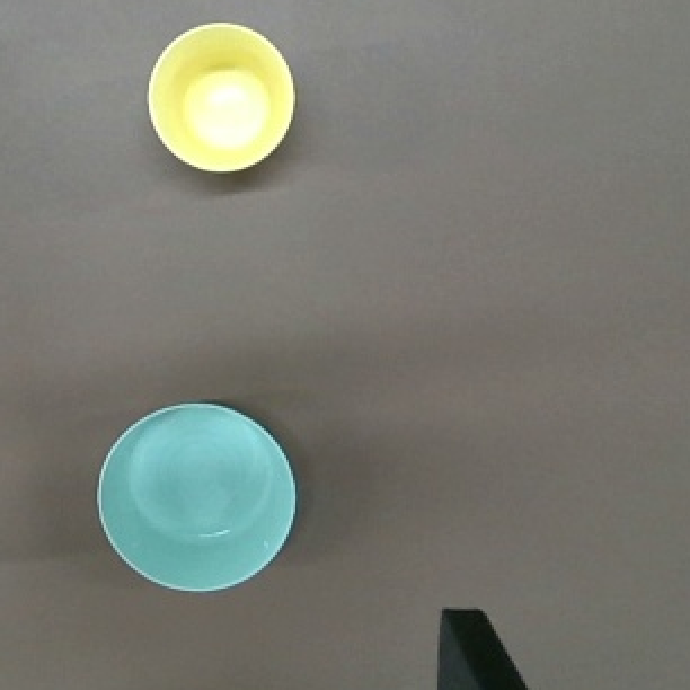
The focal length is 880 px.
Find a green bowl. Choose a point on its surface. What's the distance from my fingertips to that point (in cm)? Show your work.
Where the fingertips would meet: pixel (186, 622), depth: about 16.4 cm
Green bowl: pixel (197, 483), depth: about 57.1 cm
Ahead = object depth - fingertip depth = 57.1 - 16.4 = 40.7 cm
Right of the fingertips: about -1.9 cm
Down from the fingertips: about 6.3 cm
Total distance = sqrt(ahead^2 + right^2 + down^2) = sqrt(40.7^2 + (-1.9)^2 + 6.3^2) = 41.2 cm
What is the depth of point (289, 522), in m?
0.55
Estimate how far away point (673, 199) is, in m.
0.54
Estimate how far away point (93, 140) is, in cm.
53.9
